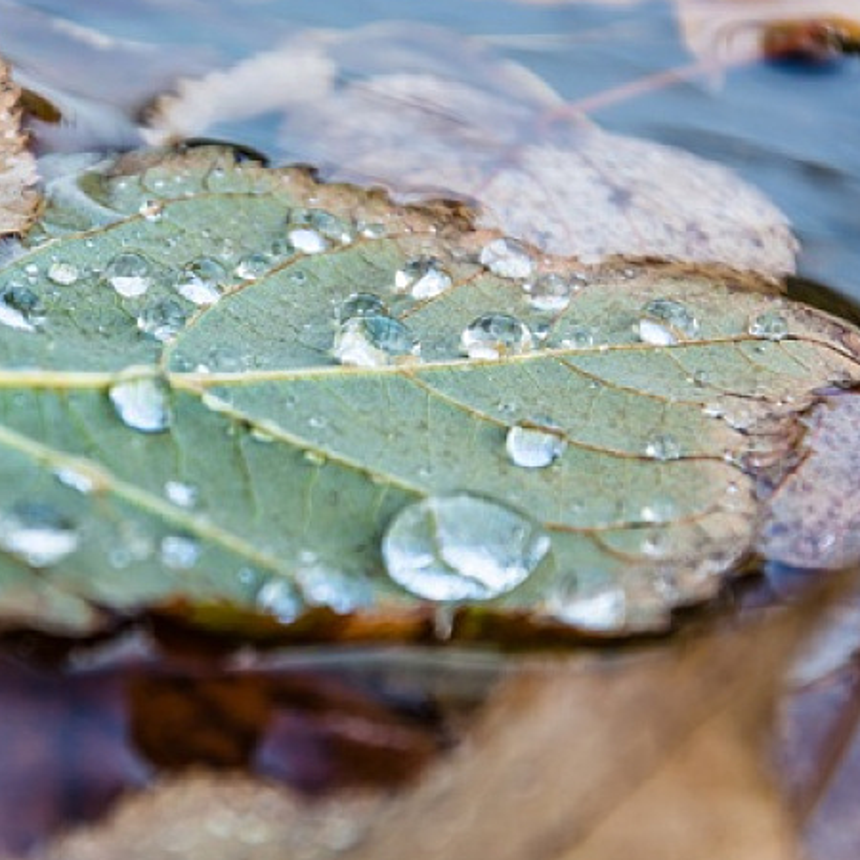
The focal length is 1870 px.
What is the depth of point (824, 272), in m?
0.115
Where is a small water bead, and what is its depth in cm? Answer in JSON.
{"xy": [461, 547], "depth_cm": 8.3}
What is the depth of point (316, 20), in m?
0.137
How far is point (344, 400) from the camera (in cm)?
9.0
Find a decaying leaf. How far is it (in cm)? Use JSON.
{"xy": [482, 146], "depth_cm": 12.4}
